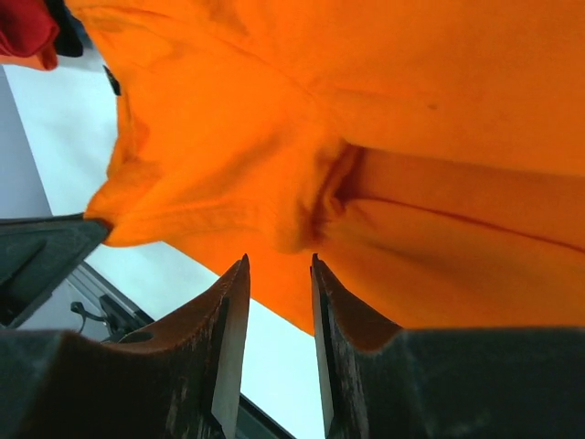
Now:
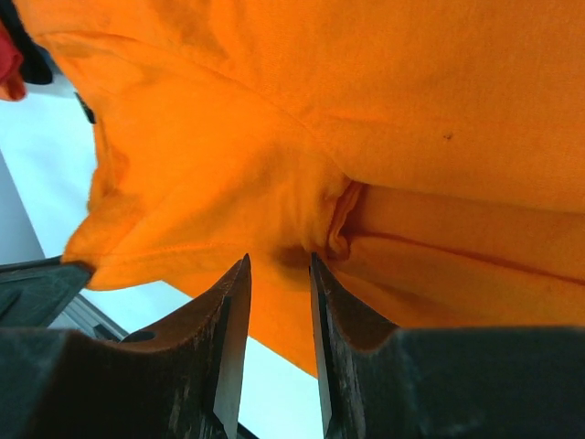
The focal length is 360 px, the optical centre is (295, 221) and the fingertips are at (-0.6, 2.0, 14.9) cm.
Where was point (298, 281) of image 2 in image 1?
[299, 243]
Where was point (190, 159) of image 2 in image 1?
[205, 128]
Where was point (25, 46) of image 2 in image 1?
[61, 19]
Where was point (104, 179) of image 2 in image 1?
[125, 147]
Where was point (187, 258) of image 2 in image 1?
[200, 215]
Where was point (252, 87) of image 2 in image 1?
[269, 61]
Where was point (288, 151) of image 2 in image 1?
[296, 117]
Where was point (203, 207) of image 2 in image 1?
[217, 168]
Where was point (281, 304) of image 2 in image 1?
[281, 265]
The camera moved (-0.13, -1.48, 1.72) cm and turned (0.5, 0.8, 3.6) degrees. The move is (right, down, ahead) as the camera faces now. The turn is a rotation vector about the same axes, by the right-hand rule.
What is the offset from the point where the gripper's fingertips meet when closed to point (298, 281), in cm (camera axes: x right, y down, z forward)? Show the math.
In image 1: (299, 243)
Lens distortion: small
Corrected for the turn = (299, 243) rotated by (-0.5, -0.8, -3.6) degrees = (295, 246)
Shift in y = 246 - 281 = -35 px
Pixels from centre = 246 - 221 = 25 px
Depth = (focal length * move down - pixels from centre * move ahead) / shift = (360 * (-1.48) - 25 * 1.72) / (-35) = (-532.8 - 43) / (-35) = -575.8 / (-35) = 16.5 cm
Right of the camera = (x - centre x) * depth / focal length = (298 - 295) * 16.5 / 360 = 0.1 cm
Down from the camera = (y - centre y) * depth / focal length = (281 - 221) * 16.5 / 360 = 2.8 cm
Offset = (right, down, depth) - fingertips = (0.1, 2.8, 16.5) - (-0.6, 2.0, 14.9) = (0.7, 0.8, 1.6) cm
Between the fingers? maybe
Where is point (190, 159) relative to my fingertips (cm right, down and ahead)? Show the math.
In image 1: (205, 128)
Lens distortion: small
Corrected for the turn = (205, 128) rotated by (-0.5, -0.8, -3.6) degrees = (194, 137)
Shift in y = 137 - 159 = -22 px
Pixels from centre = 137 - 221 = -84 px
Depth = (focal length * move down - pixels from centre * move ahead) / shift = (360 * (-1.48) - (-84) * 1.72) / (-22) = (-532.8 - (-144.48)) / (-22) = -388.32 / (-22) = 17.7 cm
Right of the camera = (x - centre x) * depth / focal length = (190 - 295) * 17.7 / 360 = -5.2 cm
Down from the camera = (y - centre y) * depth / focal length = (159 - 221) * 17.7 / 360 = -3.0 cm
Offset = (right, down, depth) - fingertips = (-5.2, -3.0, 17.7) - (-0.6, 2.0, 14.9) = (-4.6, -5.0, 2.8) cm
Between the fingers? no
